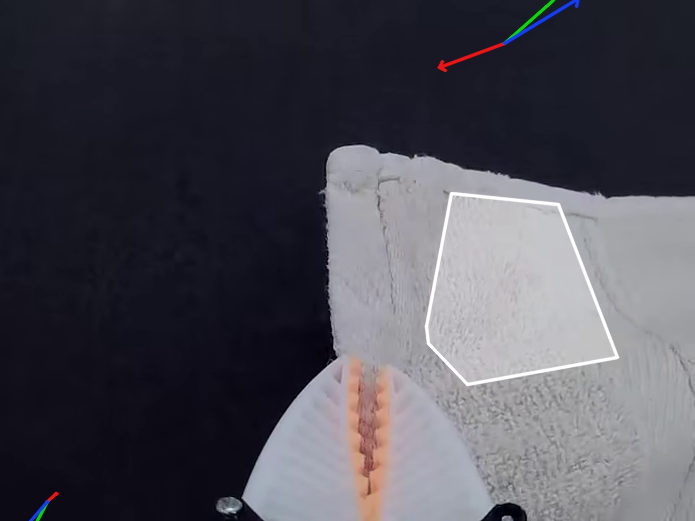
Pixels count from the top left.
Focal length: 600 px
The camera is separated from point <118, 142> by 8.1 inches.
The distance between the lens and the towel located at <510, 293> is 6.1 inches.
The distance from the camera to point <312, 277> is 7.5 inches.
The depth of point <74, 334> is 6.8 inches.
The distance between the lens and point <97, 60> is 8.8 inches.
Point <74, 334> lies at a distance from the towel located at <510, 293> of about 5.4 inches.
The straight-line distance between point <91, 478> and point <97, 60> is 7.0 inches.
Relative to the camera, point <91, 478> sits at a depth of 6.0 inches.
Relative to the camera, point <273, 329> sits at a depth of 7.2 inches.
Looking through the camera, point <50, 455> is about 6.1 inches away.
